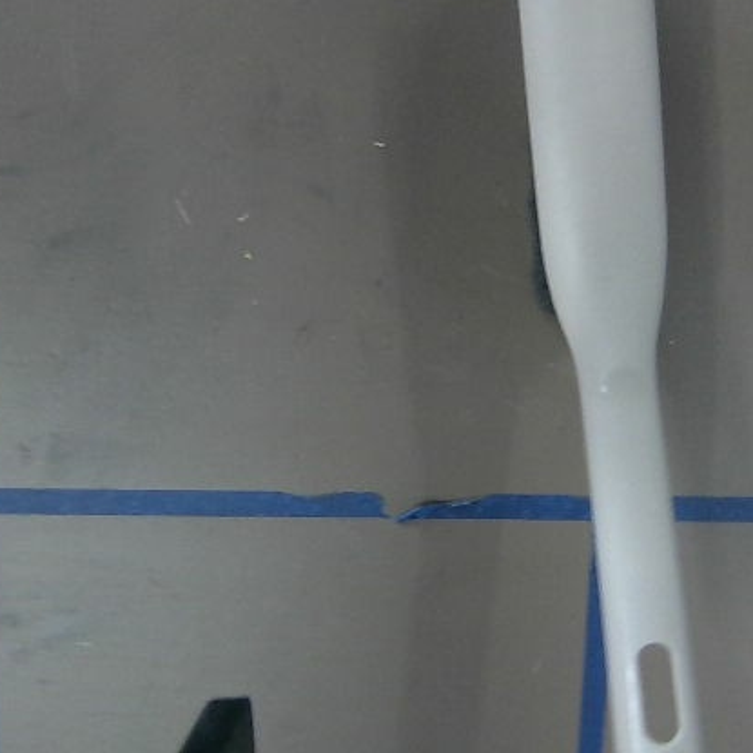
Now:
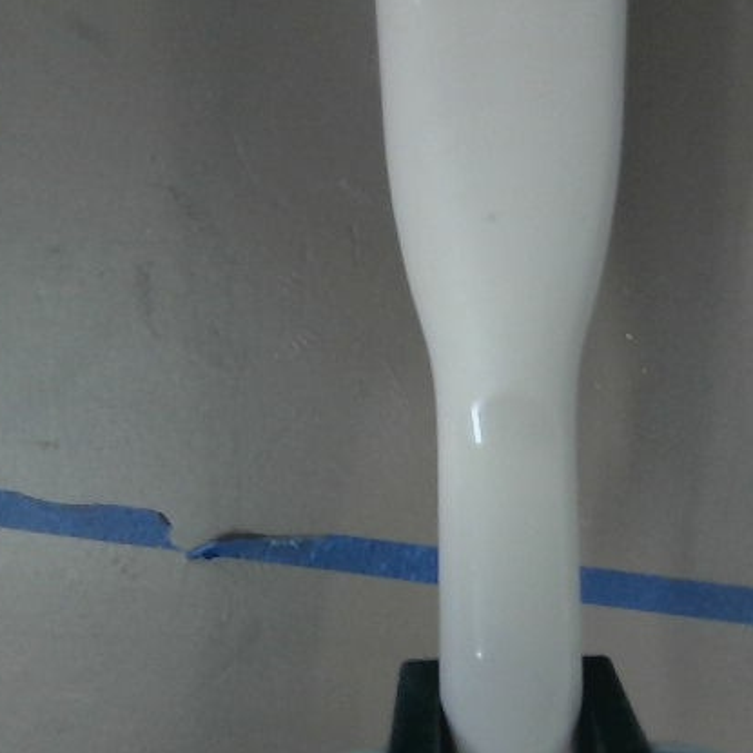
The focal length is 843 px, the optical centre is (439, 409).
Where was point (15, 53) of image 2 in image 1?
[275, 210]
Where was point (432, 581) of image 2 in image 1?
[561, 516]
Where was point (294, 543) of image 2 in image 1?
[467, 503]
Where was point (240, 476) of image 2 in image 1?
[430, 462]
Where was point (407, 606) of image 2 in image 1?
[544, 537]
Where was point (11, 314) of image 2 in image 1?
[276, 373]
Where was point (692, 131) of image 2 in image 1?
[695, 214]
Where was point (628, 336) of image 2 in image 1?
[670, 343]
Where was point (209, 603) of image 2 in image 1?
[414, 551]
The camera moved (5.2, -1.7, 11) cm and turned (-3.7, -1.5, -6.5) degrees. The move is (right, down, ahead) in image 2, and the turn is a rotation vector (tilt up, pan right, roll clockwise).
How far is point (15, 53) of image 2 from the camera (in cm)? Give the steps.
In image 1: (275, 210)
Lens distortion: small
Corrected for the turn = (275, 210) rotated by (3.7, 1.5, 6.5) degrees = (322, 136)
Disparity in x = 322 - 15 = 307 px
Pixels from centre = 322 - 439 = -117 px
Depth = (focal length * move right - pixels from centre * move ahead) / disparity = (843 * 5.2 - (-117) * 11) / 307 = (4383.6 - (-1287)) / 307 = 5670.6 / 307 = 18.5 cm
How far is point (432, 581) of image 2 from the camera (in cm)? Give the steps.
In image 1: (561, 516)
Lens distortion: small
Corrected for the turn = (561, 516) rotated by (3.7, 1.5, 6.5) degrees = (573, 476)
Disparity in x = 573 - 432 = 141 px
Pixels from centre = 573 - 439 = 134 px
Depth = (focal length * move right - pixels from centre * move ahead) / disparity = (843 * 5.2 - 134 * 11) / 141 = (4383.6 - 1474) / 141 = 2909.6 / 141 = 20.6 cm
